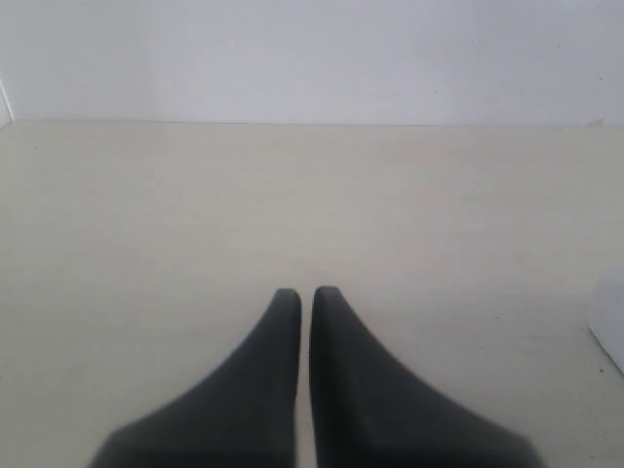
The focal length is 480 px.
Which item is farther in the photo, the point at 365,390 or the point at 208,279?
the point at 208,279

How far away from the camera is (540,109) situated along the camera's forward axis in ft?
2.111

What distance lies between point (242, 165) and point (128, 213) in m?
0.142

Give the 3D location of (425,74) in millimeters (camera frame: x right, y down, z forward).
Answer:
(148, -176, 617)

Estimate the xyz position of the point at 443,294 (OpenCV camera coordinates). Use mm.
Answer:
(103, 64, 373)

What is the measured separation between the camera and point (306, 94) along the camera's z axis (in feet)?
2.081

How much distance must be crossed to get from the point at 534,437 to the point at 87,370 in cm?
27.6

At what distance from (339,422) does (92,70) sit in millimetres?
656

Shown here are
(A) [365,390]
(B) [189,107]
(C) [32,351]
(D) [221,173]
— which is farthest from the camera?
(B) [189,107]

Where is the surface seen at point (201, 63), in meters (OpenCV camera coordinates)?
(-0.139, -0.189, 0.614)

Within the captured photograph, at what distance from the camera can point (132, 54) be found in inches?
23.91

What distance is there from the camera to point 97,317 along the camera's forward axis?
0.352m

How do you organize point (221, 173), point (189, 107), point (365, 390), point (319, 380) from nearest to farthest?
point (365, 390)
point (319, 380)
point (221, 173)
point (189, 107)

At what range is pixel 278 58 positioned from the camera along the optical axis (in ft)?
1.996

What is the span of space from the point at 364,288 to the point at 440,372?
0.296 ft

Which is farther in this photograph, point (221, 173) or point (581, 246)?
point (221, 173)

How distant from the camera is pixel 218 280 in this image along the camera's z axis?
387 millimetres

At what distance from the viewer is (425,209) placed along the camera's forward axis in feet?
1.557

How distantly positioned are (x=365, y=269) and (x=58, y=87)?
1.598ft

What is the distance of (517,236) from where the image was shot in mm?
436

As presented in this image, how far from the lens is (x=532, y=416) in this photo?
0.286m

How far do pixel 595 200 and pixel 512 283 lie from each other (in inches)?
6.92

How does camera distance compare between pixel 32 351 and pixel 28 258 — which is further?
pixel 28 258
